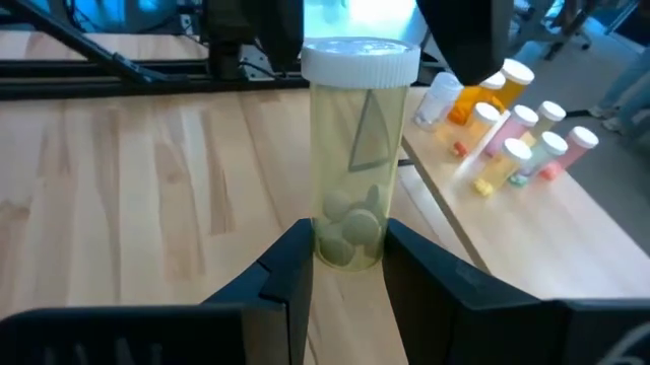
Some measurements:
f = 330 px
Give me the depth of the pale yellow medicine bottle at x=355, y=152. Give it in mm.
around 78 millimeters

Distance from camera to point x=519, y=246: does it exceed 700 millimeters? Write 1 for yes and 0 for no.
0

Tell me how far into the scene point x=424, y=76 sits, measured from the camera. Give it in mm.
around 541 millimeters

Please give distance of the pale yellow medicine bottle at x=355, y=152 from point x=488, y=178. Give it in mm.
around 299 millimeters

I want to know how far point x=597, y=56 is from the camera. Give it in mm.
around 3453 millimeters

